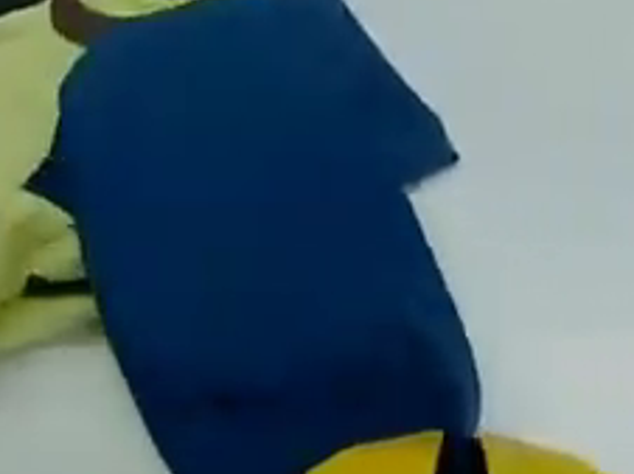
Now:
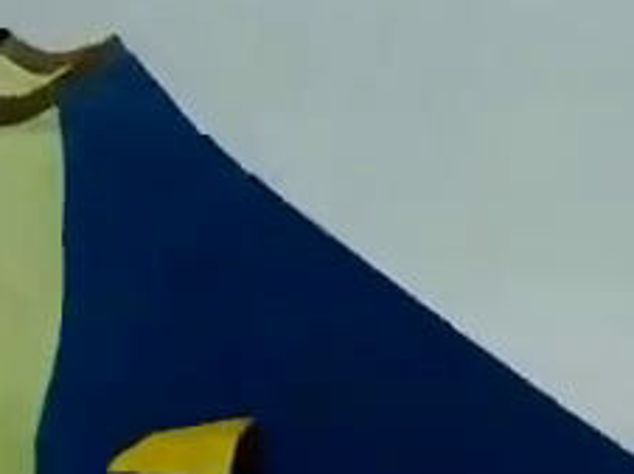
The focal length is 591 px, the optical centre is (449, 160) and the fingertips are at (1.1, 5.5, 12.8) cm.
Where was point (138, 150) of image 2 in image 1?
[273, 83]
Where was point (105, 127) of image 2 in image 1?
[236, 56]
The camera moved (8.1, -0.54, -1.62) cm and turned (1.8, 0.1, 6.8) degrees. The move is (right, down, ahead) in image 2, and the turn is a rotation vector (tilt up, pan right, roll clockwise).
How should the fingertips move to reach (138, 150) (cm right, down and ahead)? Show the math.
Same point in image 1: (273, 83)
Lens distortion: too large to triangulate
Depth ≈ 22.3 cm
Right of the camera ≈ -13.0 cm
Down from the camera ≈ -0.4 cm
Offset = (right, down, depth) − fingertips = (-13.0, -0.4, 22.3) − (1.1, 5.5, 12.8) = (-14.1, -5.9, 9.5) cm
Is that point where the fingertips would close? no
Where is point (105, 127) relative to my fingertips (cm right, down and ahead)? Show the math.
Same point in image 1: (236, 56)
Lens distortion: too large to triangulate
Depth ≈ 23.4 cm
Right of the camera ≈ -15.5 cm
Down from the camera ≈ -1.5 cm
Offset = (right, down, depth) − fingertips = (-15.5, -1.5, 23.4) − (1.1, 5.5, 12.8) = (-16.6, -7.0, 10.6) cm
Is that point where the fingertips would close? no
